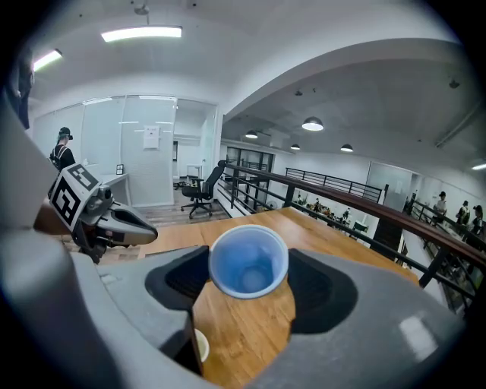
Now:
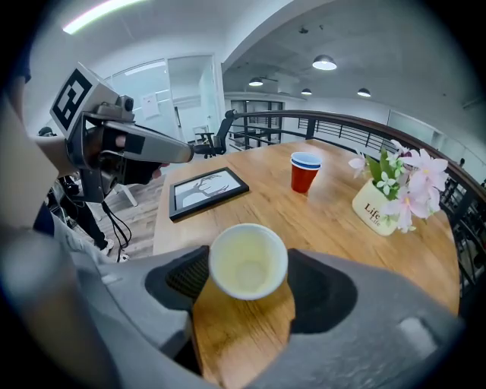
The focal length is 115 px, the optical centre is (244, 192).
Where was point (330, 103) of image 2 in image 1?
[316, 158]
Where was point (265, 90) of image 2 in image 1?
[259, 142]
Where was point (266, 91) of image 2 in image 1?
[259, 143]
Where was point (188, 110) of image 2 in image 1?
[187, 147]
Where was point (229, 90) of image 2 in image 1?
[227, 138]
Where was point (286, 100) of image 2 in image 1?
[277, 153]
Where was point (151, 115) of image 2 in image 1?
[150, 147]
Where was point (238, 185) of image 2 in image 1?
hidden
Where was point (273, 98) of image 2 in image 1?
[265, 150]
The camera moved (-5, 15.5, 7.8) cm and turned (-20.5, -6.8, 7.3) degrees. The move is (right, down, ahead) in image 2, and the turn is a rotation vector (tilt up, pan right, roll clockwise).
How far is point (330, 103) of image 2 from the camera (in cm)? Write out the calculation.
Same point in image 1: (316, 158)
Lens distortion: too large to triangulate
Depth by eye ≈ 377.2 cm
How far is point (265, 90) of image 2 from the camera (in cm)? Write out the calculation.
Same point in image 1: (259, 142)
Lens distortion: too large to triangulate
Depth by eye ≈ 413.9 cm
